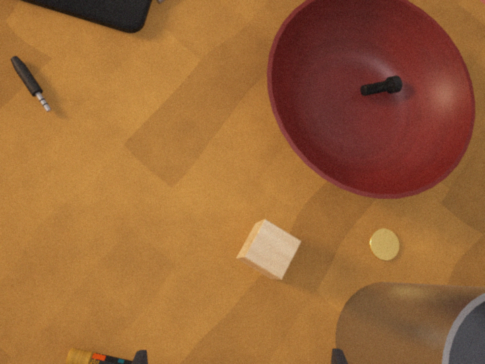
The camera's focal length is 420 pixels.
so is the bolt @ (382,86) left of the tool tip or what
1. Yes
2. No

2.

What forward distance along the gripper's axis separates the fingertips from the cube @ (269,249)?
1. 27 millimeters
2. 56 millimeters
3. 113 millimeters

3.

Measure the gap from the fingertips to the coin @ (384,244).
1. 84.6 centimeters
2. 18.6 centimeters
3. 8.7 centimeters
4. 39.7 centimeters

2.

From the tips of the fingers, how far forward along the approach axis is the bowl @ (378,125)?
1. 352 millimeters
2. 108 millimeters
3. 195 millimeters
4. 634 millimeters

3.

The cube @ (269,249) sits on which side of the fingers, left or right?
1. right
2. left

1.

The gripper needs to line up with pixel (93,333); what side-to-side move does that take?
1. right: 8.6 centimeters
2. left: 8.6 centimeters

2.

